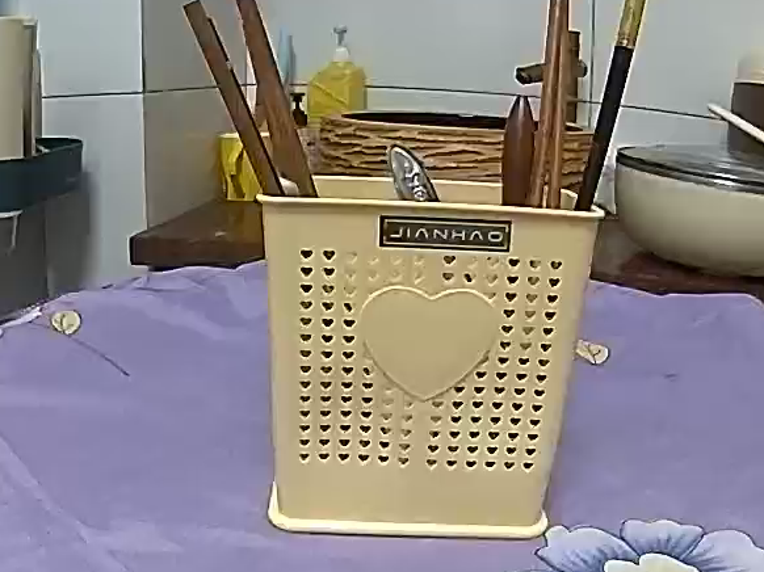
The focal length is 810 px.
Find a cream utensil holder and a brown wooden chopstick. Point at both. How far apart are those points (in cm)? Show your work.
Cream utensil holder: pixel (424, 332), depth ≈ 32.9 cm
Brown wooden chopstick: pixel (285, 142), depth ≈ 31.4 cm
Gap across the image ≈ 9.5 cm
Depth gap = 32.9 - 31.4 = 1.5 cm
Straight-line distance = √(gap across the image² + depth gap²) = √(9.5² + 1.5²) = 9.6 cm
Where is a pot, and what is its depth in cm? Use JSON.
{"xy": [709, 207], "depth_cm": 78.6}
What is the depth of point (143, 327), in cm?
62.4
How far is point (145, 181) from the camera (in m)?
1.053
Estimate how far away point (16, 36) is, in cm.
81.5
